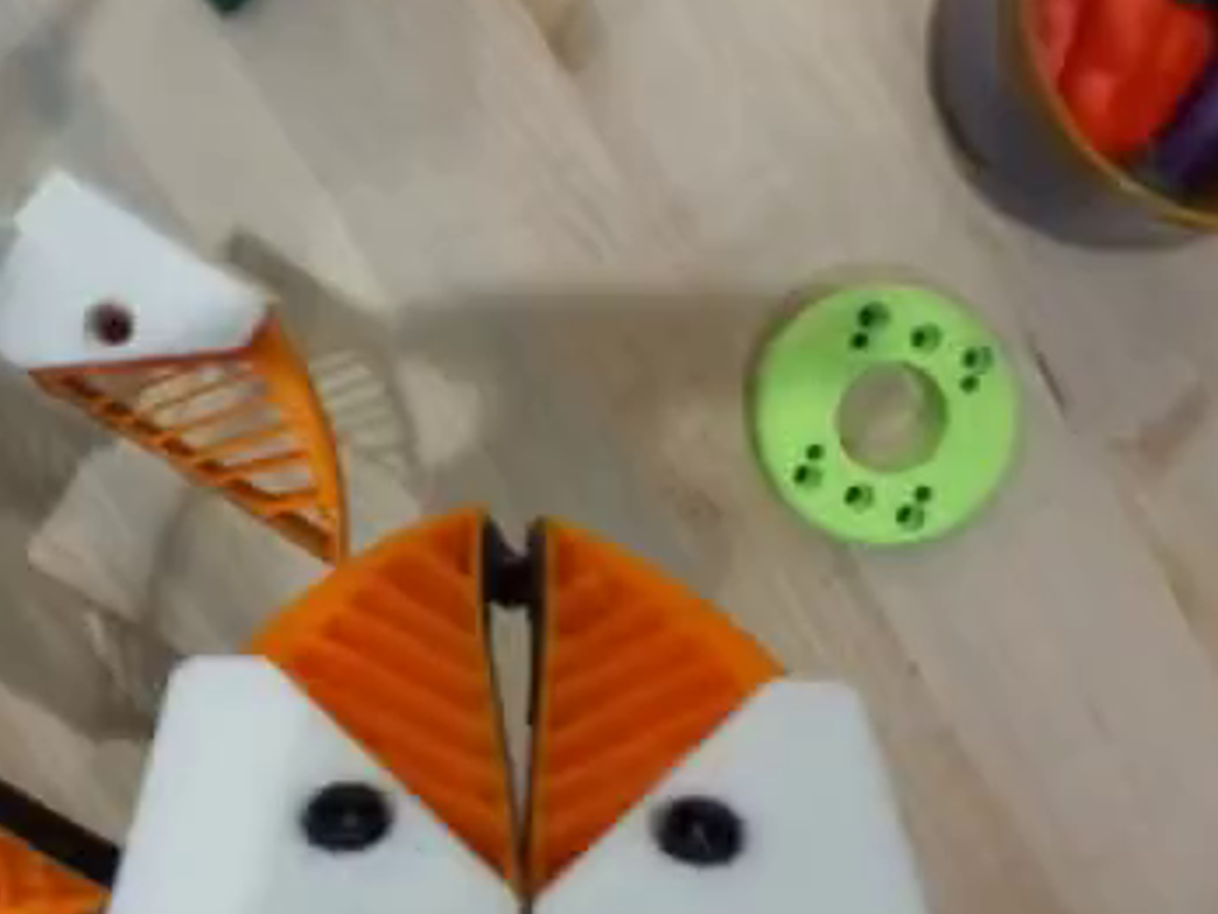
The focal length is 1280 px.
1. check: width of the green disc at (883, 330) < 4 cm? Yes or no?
No
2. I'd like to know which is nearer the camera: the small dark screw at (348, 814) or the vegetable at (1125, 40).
The small dark screw
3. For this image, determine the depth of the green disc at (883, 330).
Approximately 42.5 cm
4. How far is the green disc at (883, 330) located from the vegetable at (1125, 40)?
Approximately 10.9 cm
